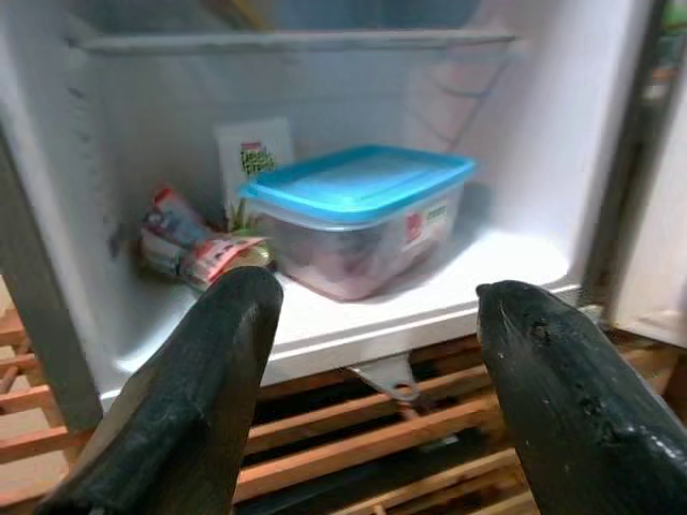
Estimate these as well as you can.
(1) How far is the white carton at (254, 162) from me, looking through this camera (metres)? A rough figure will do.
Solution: 0.38 m
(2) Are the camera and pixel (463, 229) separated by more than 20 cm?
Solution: yes
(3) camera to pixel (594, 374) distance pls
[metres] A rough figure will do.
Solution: 0.06 m
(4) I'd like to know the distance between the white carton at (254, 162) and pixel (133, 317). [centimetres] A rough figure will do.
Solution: 16 cm
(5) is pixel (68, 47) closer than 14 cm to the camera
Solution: no
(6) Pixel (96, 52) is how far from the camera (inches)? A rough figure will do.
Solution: 12 in
